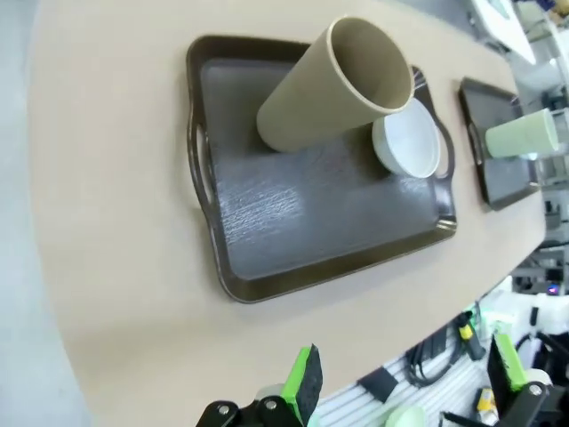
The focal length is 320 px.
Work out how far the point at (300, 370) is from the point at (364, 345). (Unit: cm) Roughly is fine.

About 36 cm.

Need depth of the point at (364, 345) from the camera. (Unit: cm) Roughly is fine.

About 42 cm.

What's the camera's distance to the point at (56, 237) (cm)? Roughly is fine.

About 25 cm.

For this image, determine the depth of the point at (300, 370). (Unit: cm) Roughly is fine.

About 11 cm.

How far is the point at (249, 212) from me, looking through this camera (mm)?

About 341 mm.

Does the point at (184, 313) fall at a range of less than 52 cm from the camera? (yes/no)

Yes.

